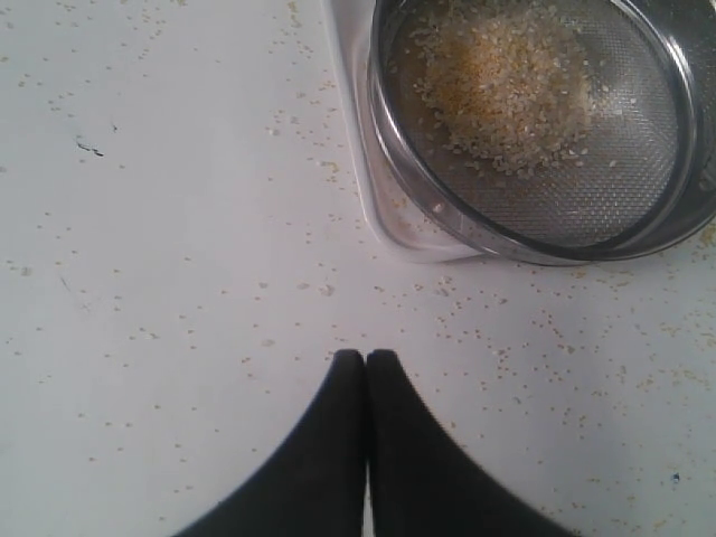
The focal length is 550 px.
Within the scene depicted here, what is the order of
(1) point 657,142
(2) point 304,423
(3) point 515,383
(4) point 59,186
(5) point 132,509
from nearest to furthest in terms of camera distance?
(2) point 304,423 → (5) point 132,509 → (4) point 59,186 → (3) point 515,383 → (1) point 657,142

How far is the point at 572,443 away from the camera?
0.295 metres

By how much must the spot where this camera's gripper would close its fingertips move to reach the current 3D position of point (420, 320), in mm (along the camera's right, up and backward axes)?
(32, -9, -175)

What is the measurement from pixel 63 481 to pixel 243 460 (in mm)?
80

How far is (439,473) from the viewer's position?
72mm

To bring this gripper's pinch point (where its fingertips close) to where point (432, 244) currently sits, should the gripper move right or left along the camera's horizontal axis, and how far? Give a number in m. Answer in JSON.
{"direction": "right", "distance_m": 0.040}

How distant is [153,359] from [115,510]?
68mm

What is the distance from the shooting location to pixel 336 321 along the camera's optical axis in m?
0.287

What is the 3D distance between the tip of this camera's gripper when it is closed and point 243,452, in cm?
17.1

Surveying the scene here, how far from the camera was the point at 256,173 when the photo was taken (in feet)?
0.968

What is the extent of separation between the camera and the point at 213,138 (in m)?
0.295

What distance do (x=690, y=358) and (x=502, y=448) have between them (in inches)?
4.88

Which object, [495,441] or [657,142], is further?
[657,142]

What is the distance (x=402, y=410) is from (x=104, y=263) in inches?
8.91

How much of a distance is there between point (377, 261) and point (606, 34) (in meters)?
0.190

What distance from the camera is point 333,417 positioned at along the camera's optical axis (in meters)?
0.087

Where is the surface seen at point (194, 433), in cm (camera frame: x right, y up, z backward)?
(-7.8, -9.0, -26.4)

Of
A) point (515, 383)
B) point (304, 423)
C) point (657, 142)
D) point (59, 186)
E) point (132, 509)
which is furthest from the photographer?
point (657, 142)

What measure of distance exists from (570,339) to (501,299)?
44 millimetres

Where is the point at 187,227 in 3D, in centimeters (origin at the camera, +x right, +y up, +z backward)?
(-8.7, 0.8, -28.3)

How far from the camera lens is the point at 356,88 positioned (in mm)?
310

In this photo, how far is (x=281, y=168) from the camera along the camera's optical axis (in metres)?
0.298

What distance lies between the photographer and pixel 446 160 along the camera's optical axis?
29.8cm

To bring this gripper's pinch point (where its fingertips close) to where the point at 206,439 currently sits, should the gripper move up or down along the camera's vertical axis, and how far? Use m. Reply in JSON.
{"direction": "down", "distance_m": 0.061}

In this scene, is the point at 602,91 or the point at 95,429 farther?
the point at 602,91

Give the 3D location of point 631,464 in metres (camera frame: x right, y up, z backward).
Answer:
(0.147, -0.118, -0.297)
